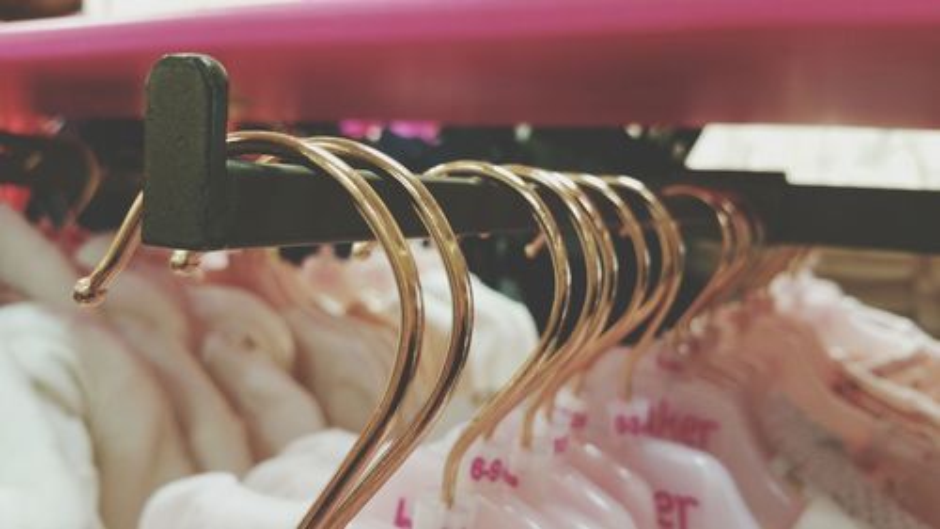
**Question:** Tell me the distance from the viewpoint to the coat hanger near [546, 339]. Use meters. No need to be exact. Tell me briefly.
**Answer:** Around 0.36m.

**Question:** Tell me the distance from the viewpoint to pixel [266, 428]. Use meters. No need to be exact. Tell me briefly.
**Answer:** Around 0.49m.

**Question:** Tell me the distance from the viewpoint to pixel [303, 34]. Use meters. No need to be exact. Tell me briefly.
**Answer:** Around 0.38m.

**Question:** Tell me the distance from the viewpoint to pixel [922, 8]. Use meters. No need to be exact. Tell me briefly.
**Answer:** Around 0.33m.

**Question:** Tell me the distance from the viewpoint to pixel [211, 151]. Use meters. No need to be exact. Tell me briefly.
**Answer:** Around 0.28m.

